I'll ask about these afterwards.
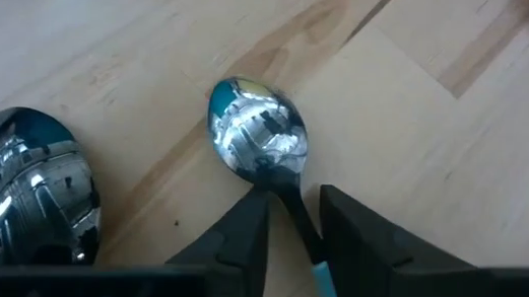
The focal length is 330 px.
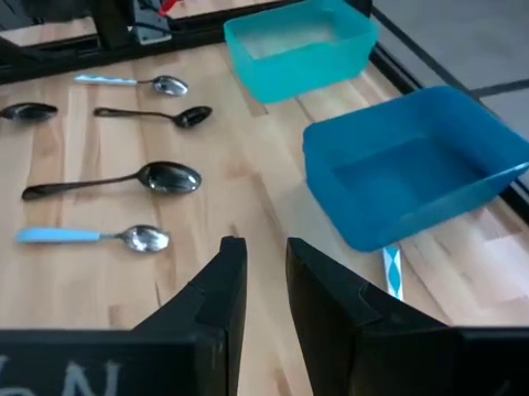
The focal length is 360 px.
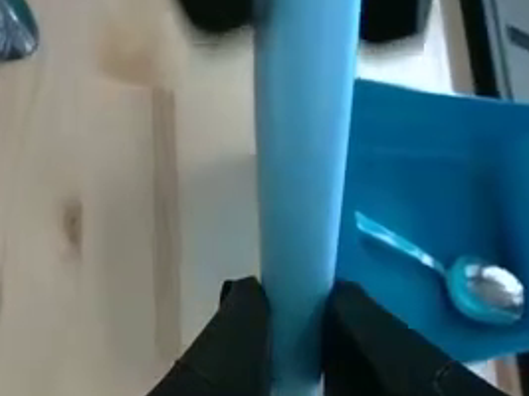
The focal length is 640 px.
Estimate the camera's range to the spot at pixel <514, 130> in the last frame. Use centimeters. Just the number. 37.7
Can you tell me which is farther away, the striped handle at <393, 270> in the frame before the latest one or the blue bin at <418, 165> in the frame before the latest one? blue bin
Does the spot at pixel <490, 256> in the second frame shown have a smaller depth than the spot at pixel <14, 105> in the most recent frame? No.
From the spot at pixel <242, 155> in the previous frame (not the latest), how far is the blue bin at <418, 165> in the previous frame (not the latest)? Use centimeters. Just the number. 19.7
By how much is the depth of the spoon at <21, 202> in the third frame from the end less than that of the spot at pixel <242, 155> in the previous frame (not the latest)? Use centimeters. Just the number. 33.4
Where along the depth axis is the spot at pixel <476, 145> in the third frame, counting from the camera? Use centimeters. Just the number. 39.2
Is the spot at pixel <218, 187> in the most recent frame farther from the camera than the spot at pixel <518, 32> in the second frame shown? No.
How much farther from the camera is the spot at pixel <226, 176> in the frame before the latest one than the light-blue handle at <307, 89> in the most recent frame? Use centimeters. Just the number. 31.4
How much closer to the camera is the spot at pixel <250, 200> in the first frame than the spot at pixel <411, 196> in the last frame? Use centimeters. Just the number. 28.1
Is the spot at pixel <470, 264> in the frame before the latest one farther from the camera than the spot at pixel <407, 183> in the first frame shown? Yes.
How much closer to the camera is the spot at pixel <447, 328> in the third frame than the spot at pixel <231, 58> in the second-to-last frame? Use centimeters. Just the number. 15.7
